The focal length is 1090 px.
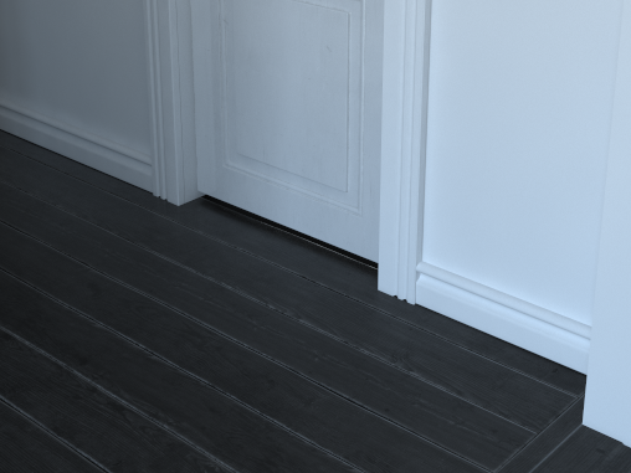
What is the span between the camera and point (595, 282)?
2512 millimetres

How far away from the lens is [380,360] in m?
2.66

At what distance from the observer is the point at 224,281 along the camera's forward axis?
3.00m

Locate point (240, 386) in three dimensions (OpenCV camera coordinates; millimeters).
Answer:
(-171, 339, 2560)

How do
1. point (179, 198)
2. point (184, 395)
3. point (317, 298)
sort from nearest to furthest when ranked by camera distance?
point (184, 395), point (317, 298), point (179, 198)

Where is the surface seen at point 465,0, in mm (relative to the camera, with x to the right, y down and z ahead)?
(346, -544, 2480)

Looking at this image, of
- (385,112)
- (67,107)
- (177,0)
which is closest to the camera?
(385,112)

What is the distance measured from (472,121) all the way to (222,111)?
953 millimetres

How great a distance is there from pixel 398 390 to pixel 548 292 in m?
0.43

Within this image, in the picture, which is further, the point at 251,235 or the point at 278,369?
the point at 251,235

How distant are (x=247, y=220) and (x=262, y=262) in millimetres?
280

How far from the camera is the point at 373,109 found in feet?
9.38

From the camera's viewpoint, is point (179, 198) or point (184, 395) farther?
point (179, 198)

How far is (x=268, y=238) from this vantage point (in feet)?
10.6

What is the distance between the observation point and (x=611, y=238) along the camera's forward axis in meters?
2.20

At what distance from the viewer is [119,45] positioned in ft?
11.2

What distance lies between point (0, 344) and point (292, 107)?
1.00m

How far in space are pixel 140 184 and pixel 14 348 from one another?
3.13 feet

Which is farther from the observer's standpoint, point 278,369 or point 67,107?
point 67,107

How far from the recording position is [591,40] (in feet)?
7.54

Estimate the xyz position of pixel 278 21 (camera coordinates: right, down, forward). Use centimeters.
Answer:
(-10, -59, 298)

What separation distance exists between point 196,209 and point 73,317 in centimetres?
69

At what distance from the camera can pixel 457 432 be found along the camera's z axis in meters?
2.41
